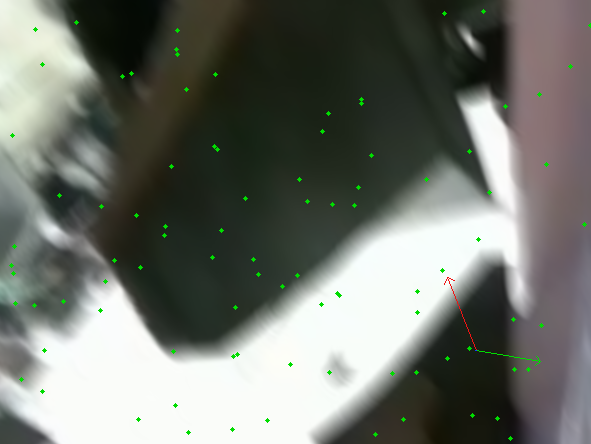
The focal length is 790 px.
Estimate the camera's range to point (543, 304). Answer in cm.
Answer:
6.2
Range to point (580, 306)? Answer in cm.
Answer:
6.0
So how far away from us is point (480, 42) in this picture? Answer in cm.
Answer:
12.7
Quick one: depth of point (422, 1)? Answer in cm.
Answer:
11.0
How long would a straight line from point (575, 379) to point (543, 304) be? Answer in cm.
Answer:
0.8
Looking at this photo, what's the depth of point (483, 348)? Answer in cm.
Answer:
7.5
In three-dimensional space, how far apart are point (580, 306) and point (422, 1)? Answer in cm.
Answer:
6.3
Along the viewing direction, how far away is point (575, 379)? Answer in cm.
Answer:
6.5
